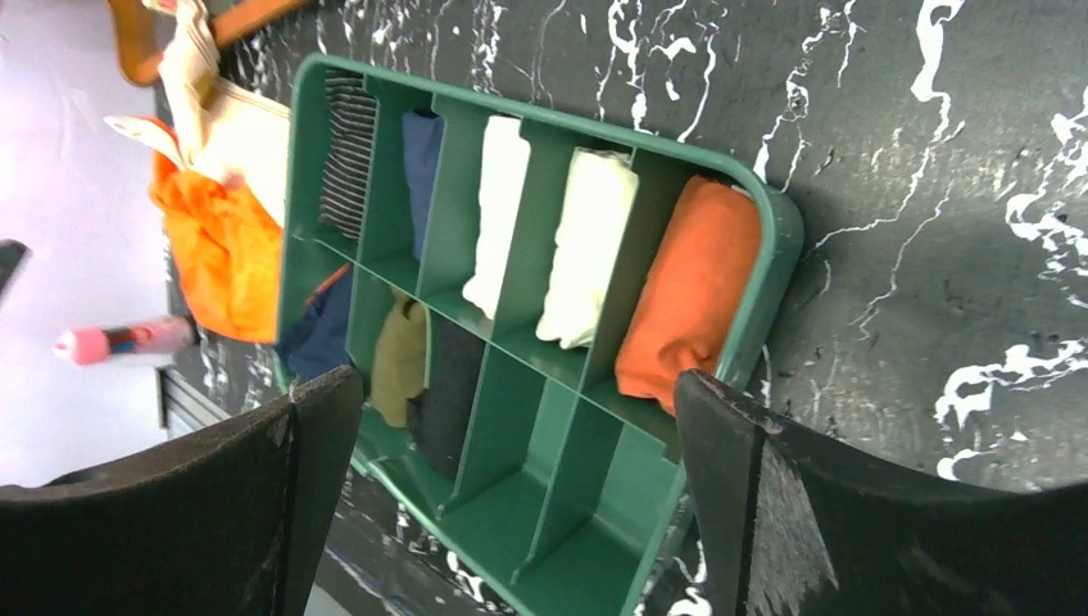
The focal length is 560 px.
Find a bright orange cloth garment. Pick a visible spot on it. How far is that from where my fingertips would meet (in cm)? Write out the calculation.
Where the fingertips would meet: at (515, 379), depth ≈ 14.9 cm
Bright orange cloth garment: at (708, 250), depth ≈ 22.7 cm
Forward = object depth - fingertip depth = 22.7 - 14.9 = 7.8 cm
Right of the fingertips ≈ 7.5 cm
Down from the fingertips ≈ -4.3 cm
Total distance = √(forward² + right² + down²) = √(7.8² + 7.5² + (-4.3)²) = 11.6 cm
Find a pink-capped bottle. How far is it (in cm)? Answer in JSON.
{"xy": [89, 345], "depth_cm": 62.2}
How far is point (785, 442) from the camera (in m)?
0.090
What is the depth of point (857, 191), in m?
0.237
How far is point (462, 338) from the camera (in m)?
0.323
